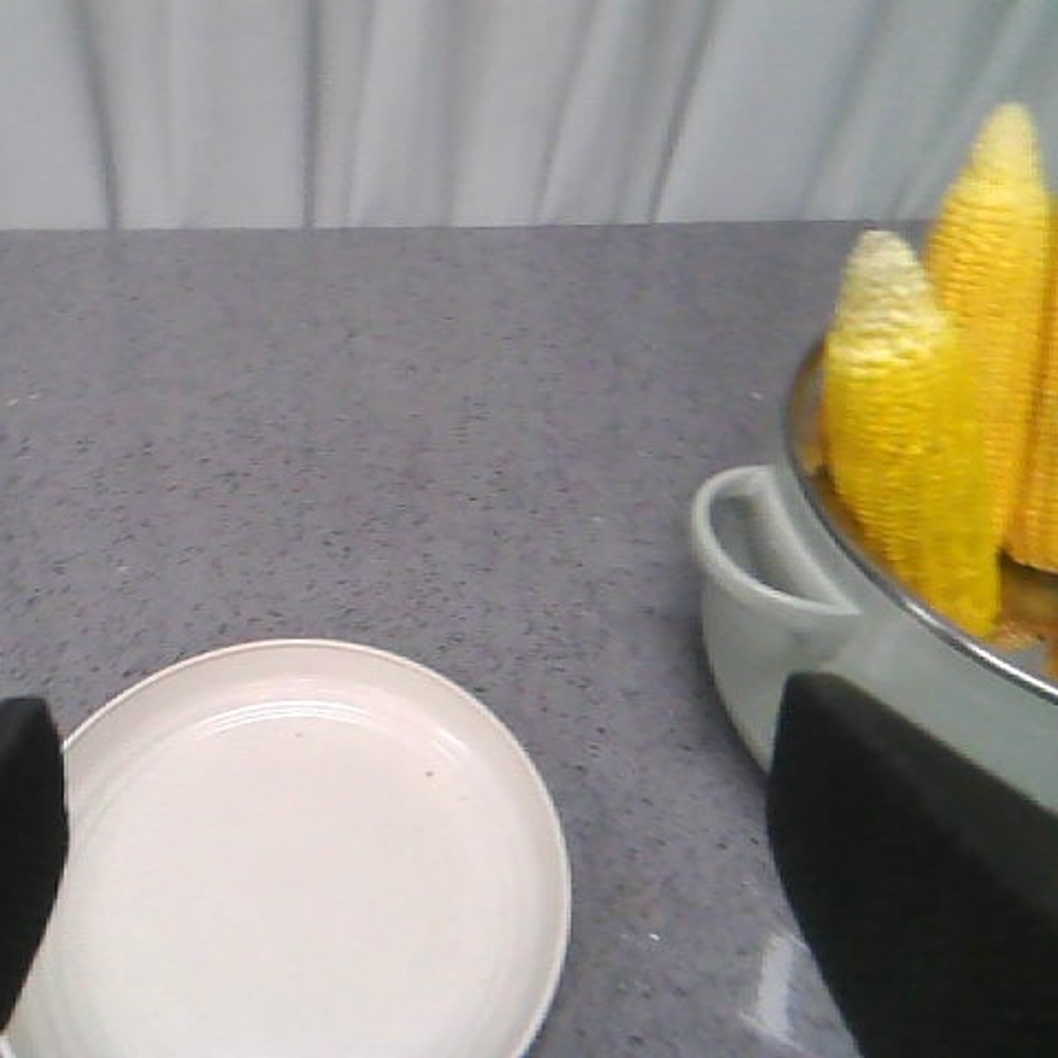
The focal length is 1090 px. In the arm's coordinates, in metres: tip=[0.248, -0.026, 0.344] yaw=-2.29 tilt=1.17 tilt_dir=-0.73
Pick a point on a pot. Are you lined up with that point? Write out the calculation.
Pot: pixel (1030, 704)
Spot straight below the gripper: below the picture
Error right in the picture ≈ 0.183 m
Error up in the picture ≈ 0.113 m
Picture right, in the arm's axes = (cos(yaw), sin(yaw)) = (cos(-2.29), sin(-2.29)) = (-0.659, -0.752)
Picture up, in the arm's axes = (-sin(yaw), cos(yaw)) = (0.752, -0.659)
Move = error right × picture right + error up × picture up = 0.183 × (-0.659, -0.752) + 0.113 × (0.752, -0.659) = (-0.036, -0.212) m
New position = tip + move = (0.248, -0.026) + (-0.036, -0.212) = (0.212, -0.238) m
Length of the move = √((-0.036)² + (-0.212)²) = 0.215 m
Lined up (within 0.02 m)? 0.215 ≥ 0.02, so no
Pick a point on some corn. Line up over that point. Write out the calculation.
Corn: pixel (909, 463)
Spot straight below the gripper: below the picture
Error right in the picture ≈ 0.163 m
Error up in the picture ≈ 0.187 m
Picture right, in the arm's axes = (cos(yaw), sin(yaw)) = (cos(-2.29), sin(-2.29)) = (-0.659, -0.752)
Picture up, in the arm's axes = (-sin(yaw), cos(yaw)) = (0.752, -0.659)
Move = error right × picture right + error up × picture up = 0.163 × (-0.659, -0.752) + 0.187 × (0.752, -0.659) = (0.033, -0.246) m
New position = tip + move = (0.248, -0.026) + (0.033, -0.246) = (0.281, -0.272) m
Length of the move = √(0.033² + (-0.246)²) = 0.248 m
Lined up already (within 0.02 m)? 0.248 ≥ 0.02, so no
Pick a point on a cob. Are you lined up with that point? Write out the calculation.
Cob: pixel (986, 247)
Spot straight below the gripper: below the picture
Error right in the picture ≈ 0.215 m
Error up in the picture ≈ 0.281 m
Picture right, in the arm's axes = (cos(yaw), sin(yaw)) = (cos(-2.29), sin(-2.29)) = (-0.659, -0.752)
Picture up, in the arm's axes = (-sin(yaw), cos(yaw)) = (0.752, -0.659)
Move = error right × picture right + error up × picture up = 0.215 × (-0.659, -0.752) + 0.281 × (0.752, -0.659) = (0.070, -0.347) m
New position = tip + move = (0.248, -0.026) + (0.070, -0.347) = (0.318, -0.373) m
Length of the move = √(0.070² + (-0.347)²) = 0.354 m
Lined up (within 0.02 m)? 0.354 ≥ 0.02, so no
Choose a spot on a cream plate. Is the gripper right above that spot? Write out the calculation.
Cream plate: pixel (320, 860)
Spot straight below the gripper: below the picture
Error right in the picture ≈ -0.022 m
Error up in the picture ≈ 0.122 m
Picture right, in the arm's axes = (cos(yaw), sin(yaw)) = (cos(-2.29), sin(-2.29)) = (-0.659, -0.752)
Picture up, in the arm's axes = (-sin(yaw), cos(yaw)) = (0.752, -0.659)
Move = error right × picture right + error up × picture up = -0.022 × (-0.659, -0.752) + 0.122 × (0.752, -0.659) = (0.106, -0.064) m
New position = tip + move = (0.248, -0.026) + (0.106, -0.064) = (0.354, -0.090) m
Length of the move = √(0.106² + (-0.064)²) = 0.124 m
Lined up (within 0.02 m)? 0.124 ≥ 0.02, so no
